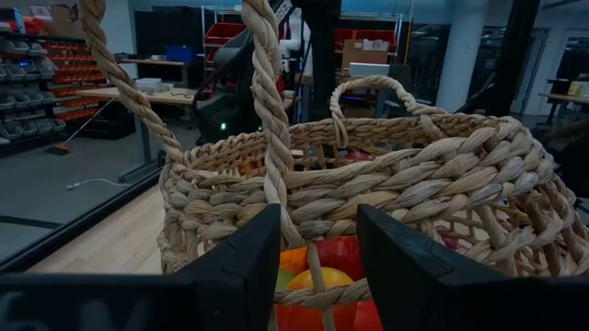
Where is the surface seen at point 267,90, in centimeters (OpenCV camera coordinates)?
(-1.2, -3.1, 11.6)

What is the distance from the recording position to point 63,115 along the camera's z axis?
3499mm

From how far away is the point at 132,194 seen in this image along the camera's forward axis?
555 mm

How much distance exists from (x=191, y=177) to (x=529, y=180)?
0.16m

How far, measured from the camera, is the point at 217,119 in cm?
50.7

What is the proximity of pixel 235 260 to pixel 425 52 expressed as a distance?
4992mm

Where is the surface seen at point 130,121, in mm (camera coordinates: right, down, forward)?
(-2108, -593, 3741)

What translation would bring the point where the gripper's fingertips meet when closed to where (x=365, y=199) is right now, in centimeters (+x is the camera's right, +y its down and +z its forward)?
(1.9, -0.6, 1.8)

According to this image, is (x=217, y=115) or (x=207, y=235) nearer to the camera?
(x=207, y=235)

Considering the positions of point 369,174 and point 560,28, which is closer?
point 369,174

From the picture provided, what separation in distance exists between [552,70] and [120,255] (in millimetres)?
5749

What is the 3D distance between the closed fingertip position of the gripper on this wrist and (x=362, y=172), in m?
0.03

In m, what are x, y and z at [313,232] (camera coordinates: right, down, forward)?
(0.007, 0.027, 0.125)

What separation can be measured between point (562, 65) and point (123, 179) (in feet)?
18.90

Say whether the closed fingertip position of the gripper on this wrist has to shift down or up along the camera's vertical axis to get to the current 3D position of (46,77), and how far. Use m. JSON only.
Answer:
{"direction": "up", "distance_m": 1.050}

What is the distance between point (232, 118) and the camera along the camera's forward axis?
20.07 inches

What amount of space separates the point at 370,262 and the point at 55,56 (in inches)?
182.70

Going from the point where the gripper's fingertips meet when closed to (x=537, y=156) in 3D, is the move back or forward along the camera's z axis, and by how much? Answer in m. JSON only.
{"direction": "forward", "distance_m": 0.037}

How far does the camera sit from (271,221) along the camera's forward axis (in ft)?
0.29

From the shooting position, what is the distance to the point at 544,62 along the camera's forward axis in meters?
4.31

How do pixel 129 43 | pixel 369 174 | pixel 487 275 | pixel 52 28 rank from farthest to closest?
1. pixel 129 43
2. pixel 52 28
3. pixel 369 174
4. pixel 487 275

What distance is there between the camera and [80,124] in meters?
3.67

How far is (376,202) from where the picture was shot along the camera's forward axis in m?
0.13

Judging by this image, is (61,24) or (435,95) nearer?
(61,24)

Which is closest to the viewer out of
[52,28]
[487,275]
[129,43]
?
[487,275]

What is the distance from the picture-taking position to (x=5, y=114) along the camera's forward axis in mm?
2954

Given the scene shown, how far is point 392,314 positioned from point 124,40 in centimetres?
543.3
